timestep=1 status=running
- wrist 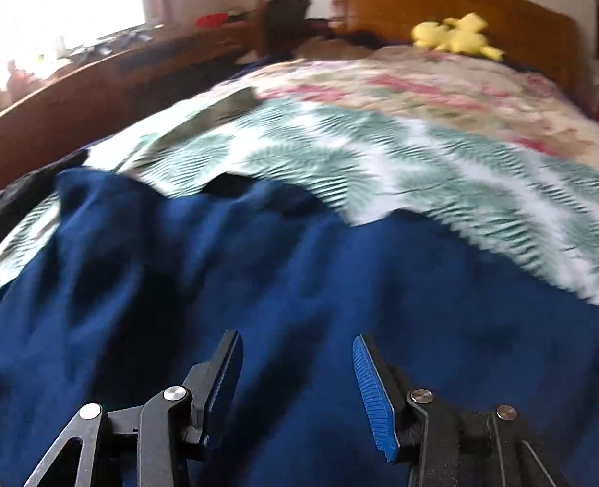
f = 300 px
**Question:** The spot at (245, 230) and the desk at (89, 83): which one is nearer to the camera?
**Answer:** The spot at (245, 230).

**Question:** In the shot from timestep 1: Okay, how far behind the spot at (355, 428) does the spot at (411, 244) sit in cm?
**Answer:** About 7.0 cm.

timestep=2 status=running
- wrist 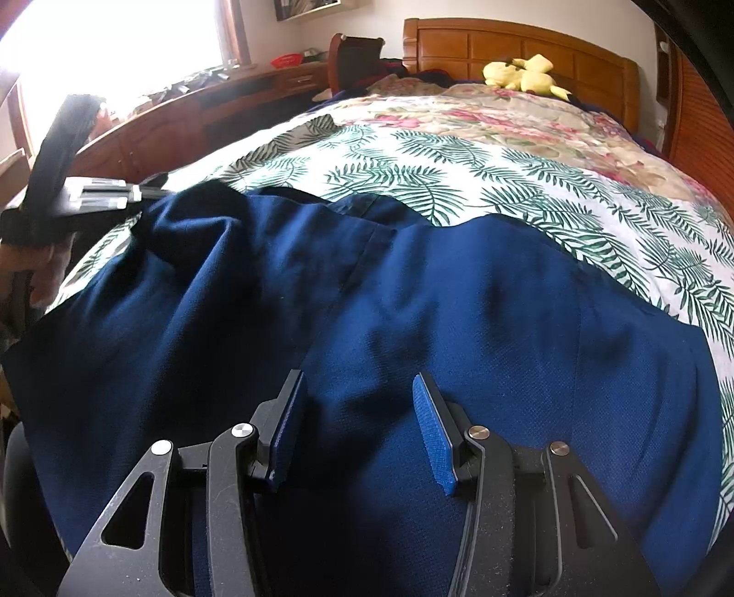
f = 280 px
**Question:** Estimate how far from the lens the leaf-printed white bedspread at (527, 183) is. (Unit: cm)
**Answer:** About 28.9 cm.

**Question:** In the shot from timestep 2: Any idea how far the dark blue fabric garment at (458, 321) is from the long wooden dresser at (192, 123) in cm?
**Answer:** About 132.2 cm.

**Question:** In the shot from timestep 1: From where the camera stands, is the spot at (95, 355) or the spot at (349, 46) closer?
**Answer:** The spot at (95, 355).

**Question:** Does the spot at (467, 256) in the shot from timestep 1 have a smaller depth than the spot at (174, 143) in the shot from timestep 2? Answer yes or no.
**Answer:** Yes.

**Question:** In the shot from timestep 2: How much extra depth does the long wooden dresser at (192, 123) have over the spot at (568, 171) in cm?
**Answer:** About 54.3 cm.

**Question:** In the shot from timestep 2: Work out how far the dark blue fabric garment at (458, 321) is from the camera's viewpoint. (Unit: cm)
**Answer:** About 13.4 cm.

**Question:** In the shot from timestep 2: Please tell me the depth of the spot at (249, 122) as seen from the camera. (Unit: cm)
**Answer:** About 111.0 cm.

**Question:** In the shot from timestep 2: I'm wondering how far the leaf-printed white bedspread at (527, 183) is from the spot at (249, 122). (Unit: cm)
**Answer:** About 134.7 cm.

